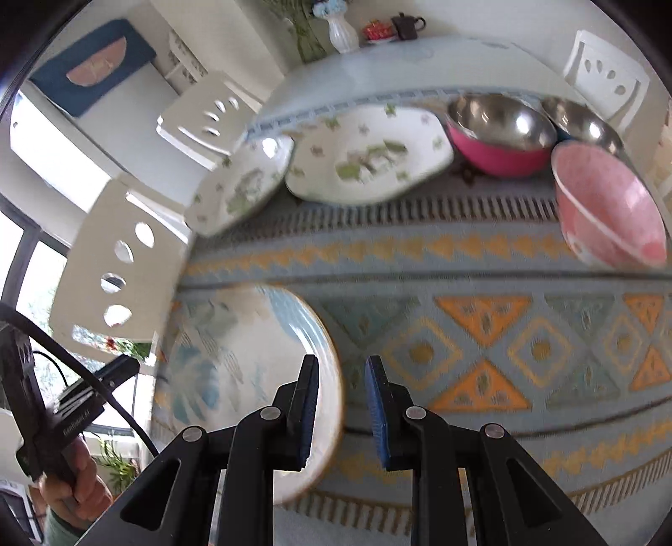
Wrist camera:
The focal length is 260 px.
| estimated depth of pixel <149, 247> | 41 cm |
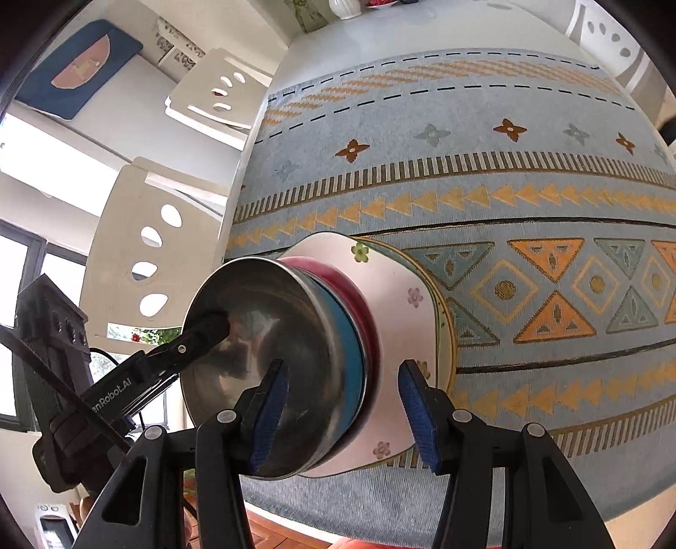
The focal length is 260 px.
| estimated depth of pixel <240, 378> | 16 cm |
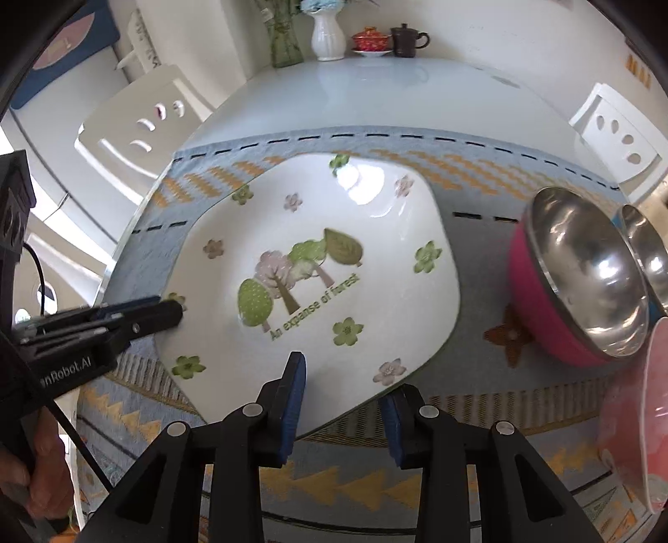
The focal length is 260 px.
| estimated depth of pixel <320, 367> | 13 cm |
